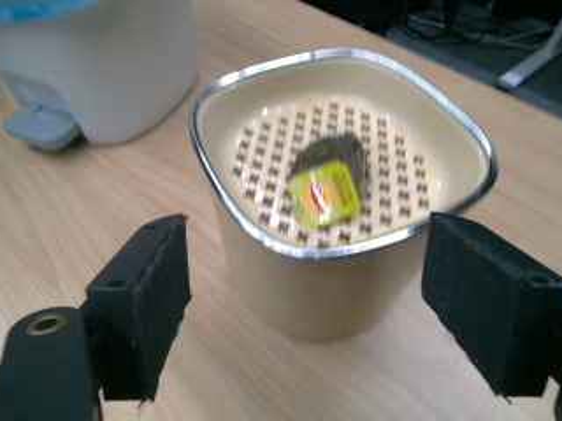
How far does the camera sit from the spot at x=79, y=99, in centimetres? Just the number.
33
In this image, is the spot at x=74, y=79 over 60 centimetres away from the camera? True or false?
false
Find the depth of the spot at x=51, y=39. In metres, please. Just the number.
0.28
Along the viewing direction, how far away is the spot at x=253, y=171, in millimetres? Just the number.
218
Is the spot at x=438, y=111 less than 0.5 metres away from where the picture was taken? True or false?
true
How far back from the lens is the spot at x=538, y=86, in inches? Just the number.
62
